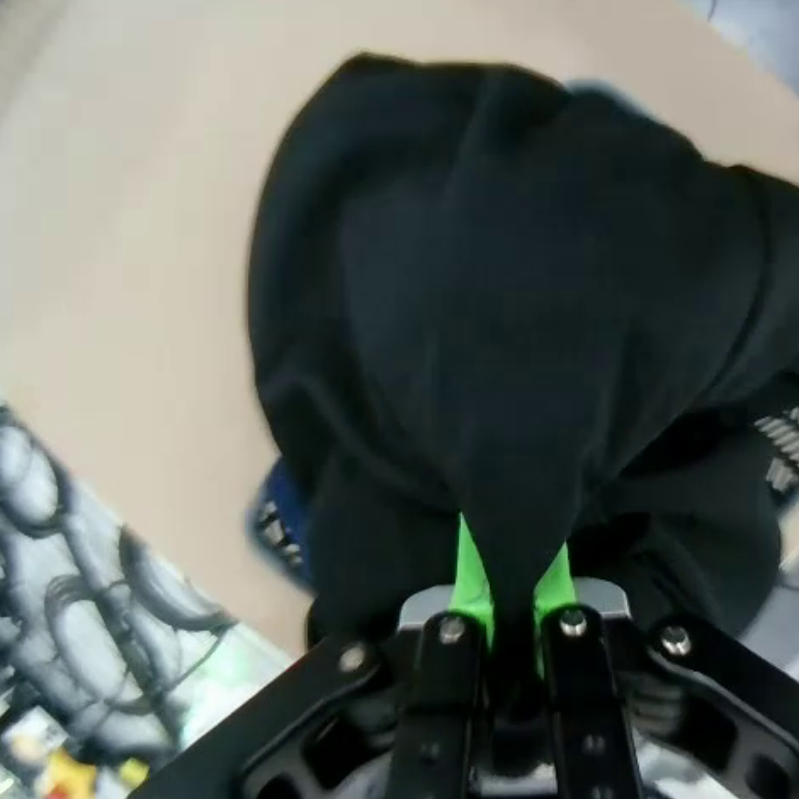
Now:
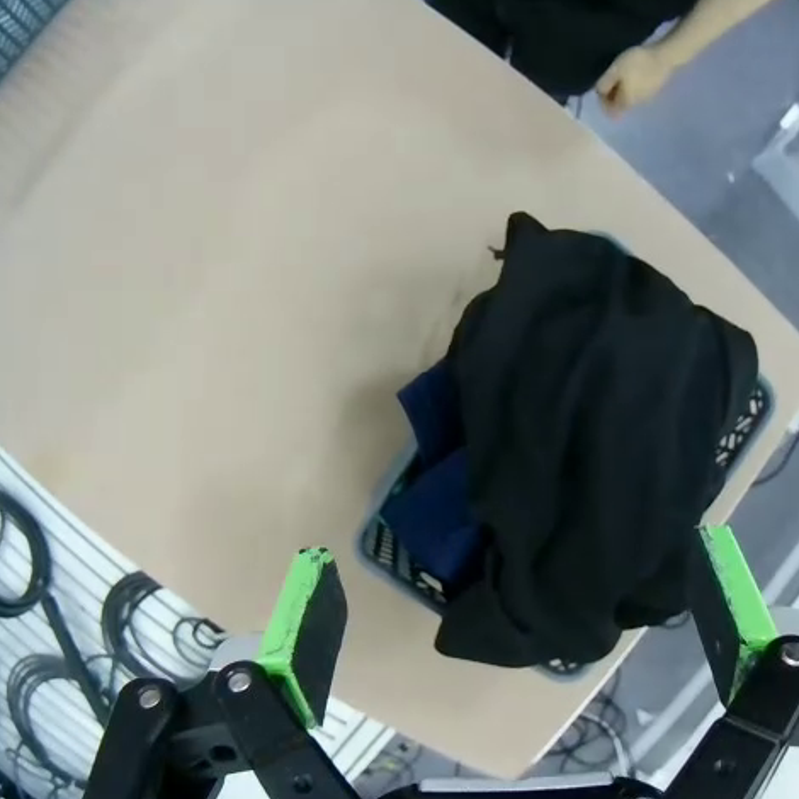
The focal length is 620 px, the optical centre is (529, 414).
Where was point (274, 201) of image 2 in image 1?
[230, 92]
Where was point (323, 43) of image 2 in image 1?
out of view
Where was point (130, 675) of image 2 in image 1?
[145, 603]
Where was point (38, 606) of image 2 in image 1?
[64, 528]
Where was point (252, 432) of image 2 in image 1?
[210, 366]
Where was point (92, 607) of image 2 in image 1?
[113, 534]
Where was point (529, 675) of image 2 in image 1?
hidden
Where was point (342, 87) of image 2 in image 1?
out of view
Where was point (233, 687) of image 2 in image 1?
on the gripper
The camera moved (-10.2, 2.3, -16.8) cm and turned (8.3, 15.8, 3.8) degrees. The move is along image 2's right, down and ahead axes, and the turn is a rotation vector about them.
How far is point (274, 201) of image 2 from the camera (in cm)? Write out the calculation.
In image 1: (230, 92)
Lens distortion: too large to triangulate
Depth ≈ 49.2 cm
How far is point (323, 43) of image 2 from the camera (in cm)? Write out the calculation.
In image 1: out of view, so can't triangulate
Depth ≈ 48.2 cm
